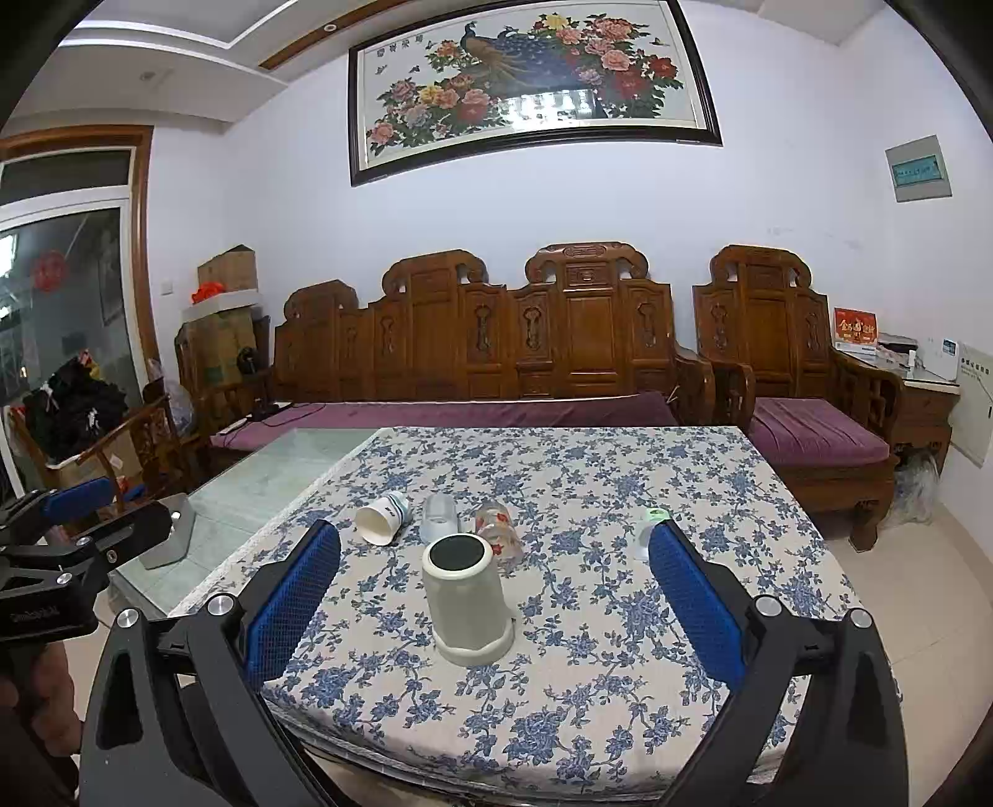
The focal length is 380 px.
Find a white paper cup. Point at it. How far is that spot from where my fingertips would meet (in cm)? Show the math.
Where the fingertips would meet: pixel (497, 523), depth ~ 12.9 cm
White paper cup: pixel (380, 519), depth ~ 56.3 cm
Forward = object depth - fingertip depth = 56.3 - 12.9 = 43.4 cm
Right of the fingertips ~ -17.8 cm
Down from the fingertips ~ 12.1 cm
Total distance = sqrt(forward**2 + right**2 + down**2) = sqrt(43.4**2 + (-17.8)**2 + 12.1**2) = 48.4 cm
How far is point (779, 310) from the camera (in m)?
1.267
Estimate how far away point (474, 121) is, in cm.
139.2
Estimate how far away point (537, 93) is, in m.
1.273
